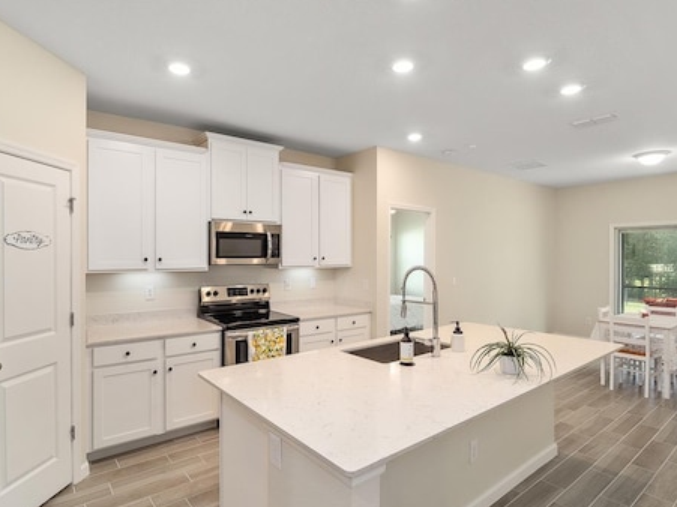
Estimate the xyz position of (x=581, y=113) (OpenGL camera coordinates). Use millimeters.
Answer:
(2050, 1185, -3482)

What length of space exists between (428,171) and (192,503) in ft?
13.8

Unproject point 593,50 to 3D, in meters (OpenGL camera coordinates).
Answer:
(1.49, 1.19, -2.43)

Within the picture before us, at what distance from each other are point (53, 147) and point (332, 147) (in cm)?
275

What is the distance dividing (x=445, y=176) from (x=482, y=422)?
3.58 metres

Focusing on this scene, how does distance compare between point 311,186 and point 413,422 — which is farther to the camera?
point 311,186

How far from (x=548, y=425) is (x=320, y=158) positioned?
351cm

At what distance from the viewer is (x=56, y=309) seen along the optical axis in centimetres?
235

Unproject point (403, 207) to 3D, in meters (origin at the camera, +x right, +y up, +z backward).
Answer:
(0.75, 0.53, -4.71)

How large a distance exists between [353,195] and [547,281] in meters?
4.42

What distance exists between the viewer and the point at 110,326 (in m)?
3.20

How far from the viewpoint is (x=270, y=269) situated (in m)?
4.27

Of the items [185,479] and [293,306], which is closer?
[185,479]

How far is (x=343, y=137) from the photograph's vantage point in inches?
161

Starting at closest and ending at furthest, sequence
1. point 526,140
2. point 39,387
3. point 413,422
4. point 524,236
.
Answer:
point 413,422, point 39,387, point 526,140, point 524,236

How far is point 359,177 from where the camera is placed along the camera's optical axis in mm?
4629

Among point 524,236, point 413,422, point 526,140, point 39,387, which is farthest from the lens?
point 524,236

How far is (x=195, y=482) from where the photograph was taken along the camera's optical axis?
2530 millimetres

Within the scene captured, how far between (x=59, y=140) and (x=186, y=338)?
164 cm

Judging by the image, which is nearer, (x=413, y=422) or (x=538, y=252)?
(x=413, y=422)

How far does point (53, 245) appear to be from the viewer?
2335mm

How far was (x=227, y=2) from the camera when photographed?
1914 mm

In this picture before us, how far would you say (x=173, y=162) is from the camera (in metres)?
3.33
